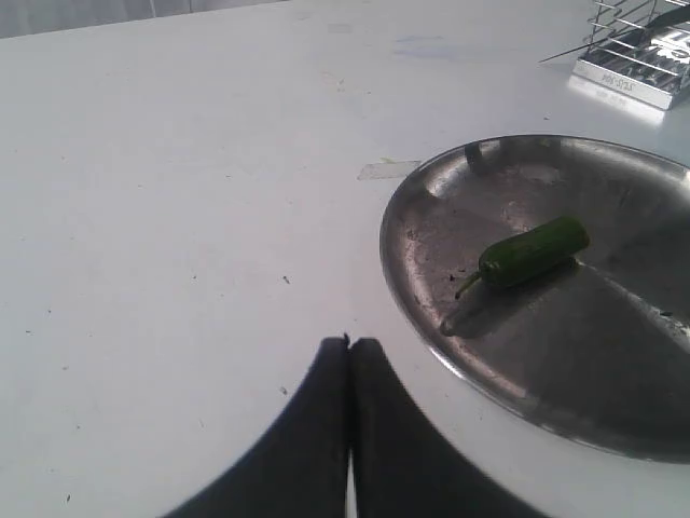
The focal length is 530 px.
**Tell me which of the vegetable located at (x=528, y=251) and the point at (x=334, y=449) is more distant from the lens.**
vegetable located at (x=528, y=251)

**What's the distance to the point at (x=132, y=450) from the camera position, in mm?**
227

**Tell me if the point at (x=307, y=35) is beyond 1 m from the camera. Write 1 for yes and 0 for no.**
0

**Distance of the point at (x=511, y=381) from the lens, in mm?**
255

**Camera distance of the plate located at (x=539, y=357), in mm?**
265

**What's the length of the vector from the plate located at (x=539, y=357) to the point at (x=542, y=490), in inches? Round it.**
3

